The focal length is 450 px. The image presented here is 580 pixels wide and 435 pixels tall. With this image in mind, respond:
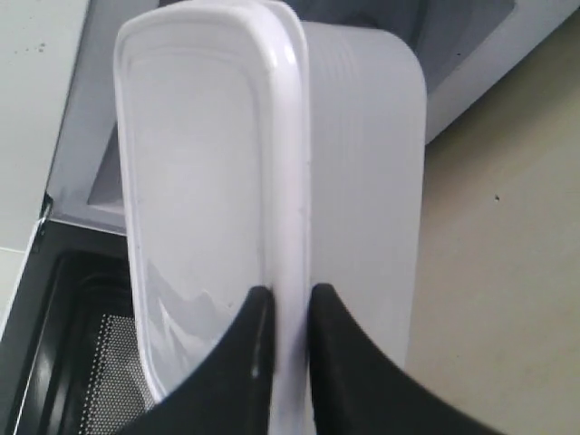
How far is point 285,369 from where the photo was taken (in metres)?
0.110

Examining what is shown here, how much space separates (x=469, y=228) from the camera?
1.027 feet

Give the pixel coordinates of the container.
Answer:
(273, 163)

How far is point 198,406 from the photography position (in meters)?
0.065

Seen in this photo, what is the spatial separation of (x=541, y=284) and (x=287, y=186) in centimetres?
21.9

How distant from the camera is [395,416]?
0.063m

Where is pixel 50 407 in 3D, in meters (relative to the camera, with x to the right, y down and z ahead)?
(-0.163, 0.143, 0.308)

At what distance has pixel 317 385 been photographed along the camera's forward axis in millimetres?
98

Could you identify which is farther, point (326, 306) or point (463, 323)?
point (463, 323)

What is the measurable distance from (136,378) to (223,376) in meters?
0.300

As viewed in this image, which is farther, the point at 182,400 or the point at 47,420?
the point at 47,420

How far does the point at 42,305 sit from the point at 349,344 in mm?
306

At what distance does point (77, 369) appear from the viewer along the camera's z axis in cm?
32.1

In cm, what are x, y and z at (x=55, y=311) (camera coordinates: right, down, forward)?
(-16.7, 8.1, 32.3)

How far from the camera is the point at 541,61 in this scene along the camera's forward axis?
0.964ft

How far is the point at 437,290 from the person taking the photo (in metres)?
0.322

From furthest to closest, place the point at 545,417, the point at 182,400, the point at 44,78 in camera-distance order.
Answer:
the point at 44,78
the point at 545,417
the point at 182,400

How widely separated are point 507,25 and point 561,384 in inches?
7.83
